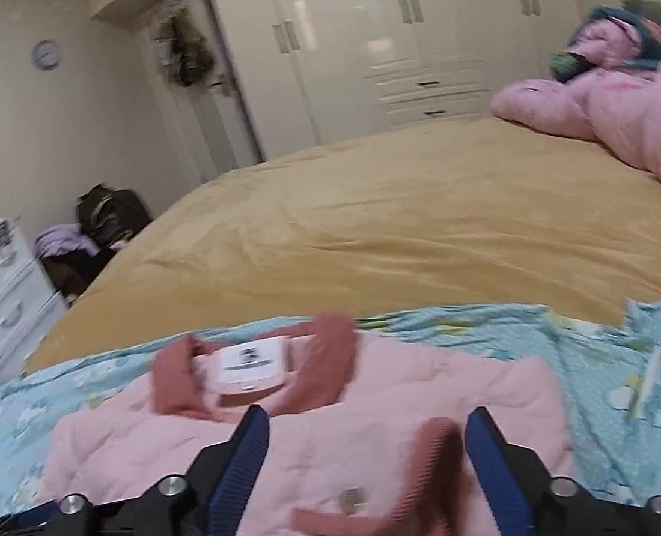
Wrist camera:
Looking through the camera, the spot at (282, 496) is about 19.5 centimetres away.
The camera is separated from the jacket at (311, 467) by 20.8 centimetres.
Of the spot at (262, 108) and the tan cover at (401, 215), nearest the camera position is the tan cover at (401, 215).
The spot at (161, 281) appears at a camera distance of 75.4 centimetres.
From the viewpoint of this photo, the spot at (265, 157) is 256.8 centimetres away.
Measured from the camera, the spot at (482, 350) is 32.5 centimetres away.
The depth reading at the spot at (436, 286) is 44.8 centimetres.
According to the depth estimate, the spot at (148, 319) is 61.7 centimetres from the camera.
